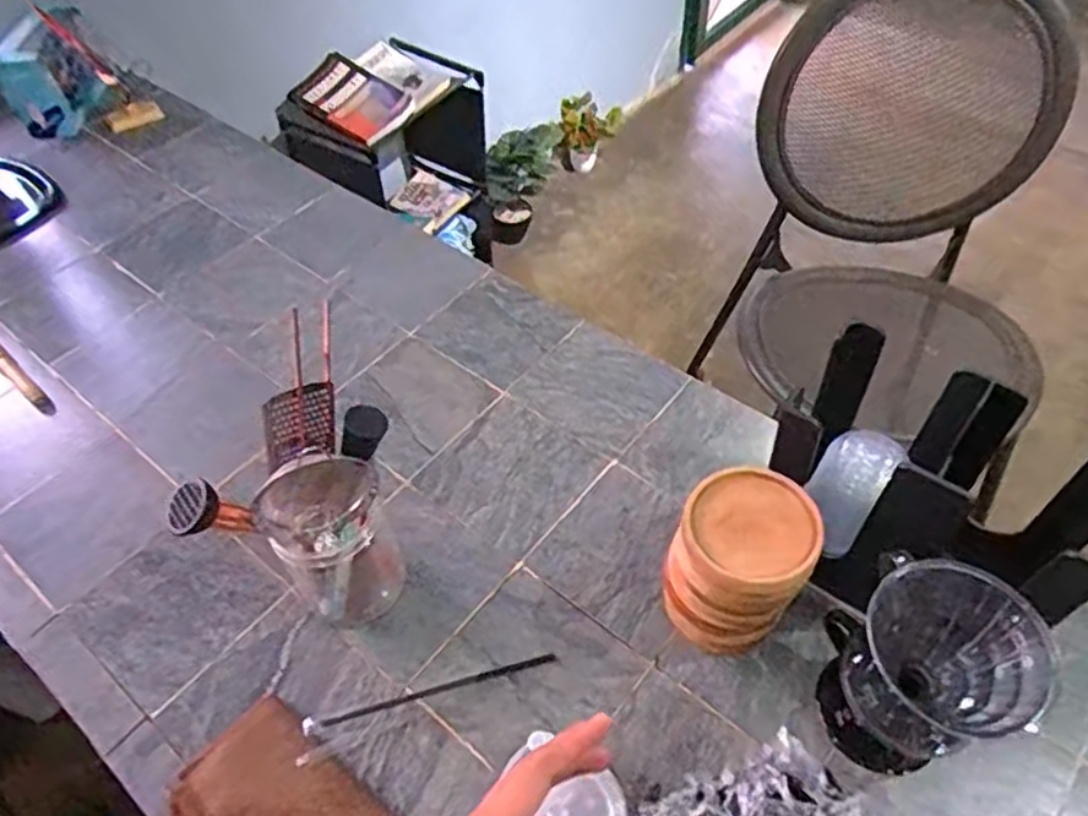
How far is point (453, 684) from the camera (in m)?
0.633
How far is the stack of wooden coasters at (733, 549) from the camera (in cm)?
60.8
